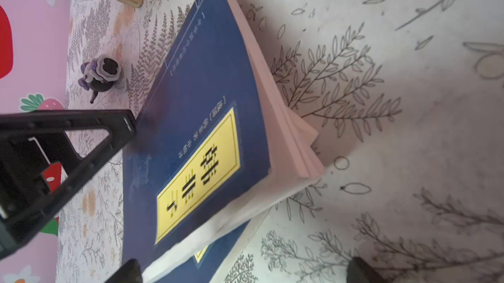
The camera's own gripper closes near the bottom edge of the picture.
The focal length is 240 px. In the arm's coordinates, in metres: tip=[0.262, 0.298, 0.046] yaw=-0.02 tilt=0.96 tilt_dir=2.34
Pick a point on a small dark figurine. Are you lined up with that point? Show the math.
Small dark figurine: pixel (101, 71)
Spot straight below the gripper: (291, 253)
Error right in the image ≈ -0.231 m
Error up in the image ≈ 0.147 m
Image right, in the arm's axes = (cos(yaw), sin(yaw)) = (cos(-0.02), sin(-0.02)) = (1.000, -0.020)
Image up, in the arm's axes = (-sin(yaw), cos(yaw)) = (0.020, 1.000)
Move = error right · image right + error up · image up = -0.231 · (1.000, -0.020) + 0.147 · (0.020, 1.000) = (-0.228, 0.152) m
Goal = tip + move = (0.262, 0.298) + (-0.228, 0.152) = (0.034, 0.450) m
Length of the move = √((-0.228)² + 0.152²) = 0.274 m
Lined up (within 0.02 m)? 0.274 ≥ 0.02, so no
